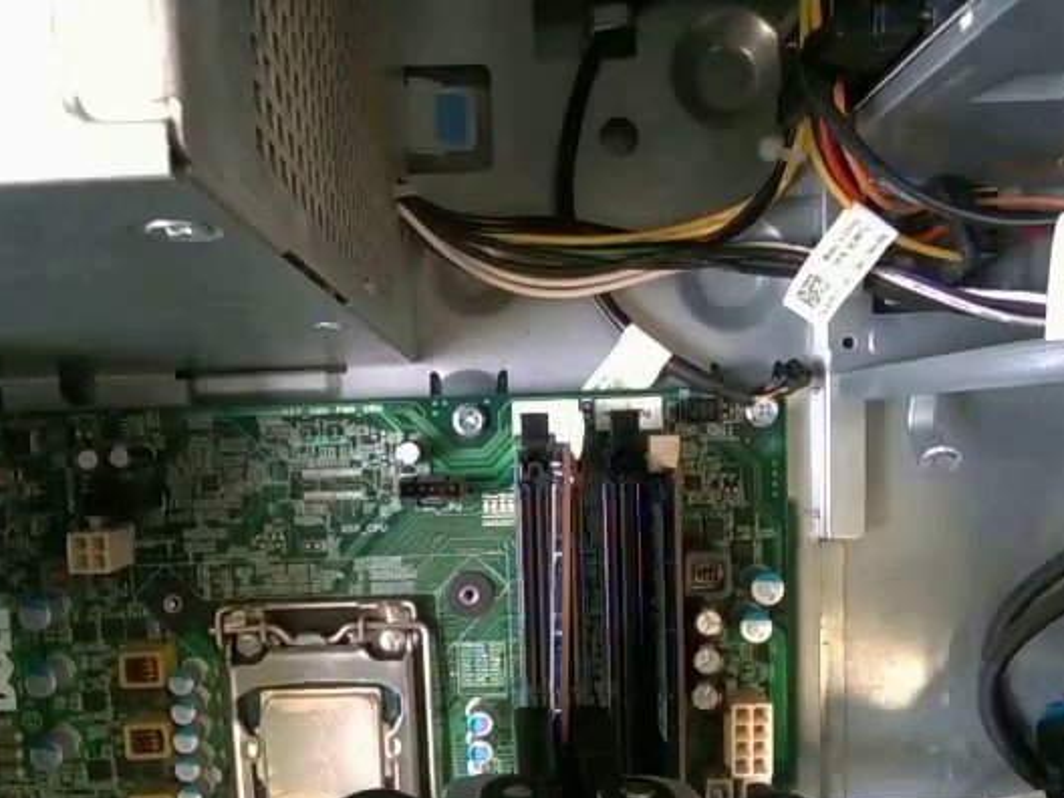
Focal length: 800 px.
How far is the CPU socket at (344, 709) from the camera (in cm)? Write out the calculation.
Actual size ≈ 5.1 cm
Edge pixels: (234, 723), (434, 698)
Size in pixels = √((434 - 234)² + (723 - 698)²) = 202 px
Depth = focal length × actual size / size in pixels = 800 × 5.1 / 202 = 20.2 cm
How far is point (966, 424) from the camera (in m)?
0.213
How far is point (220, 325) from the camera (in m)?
0.127
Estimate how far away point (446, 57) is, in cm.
19.9
